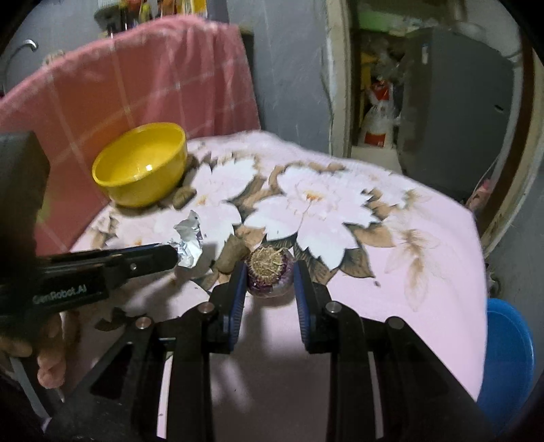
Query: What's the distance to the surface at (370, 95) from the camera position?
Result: Approximately 109.5 centimeters.
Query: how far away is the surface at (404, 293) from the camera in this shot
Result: Approximately 11.1 centimeters.
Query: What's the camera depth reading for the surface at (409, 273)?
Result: Approximately 11.8 centimeters.
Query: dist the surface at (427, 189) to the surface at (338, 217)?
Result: Approximately 12.9 centimeters.
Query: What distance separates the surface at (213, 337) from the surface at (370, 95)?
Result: Approximately 150.3 centimeters.
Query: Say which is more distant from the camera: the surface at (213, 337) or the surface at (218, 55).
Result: The surface at (218, 55).
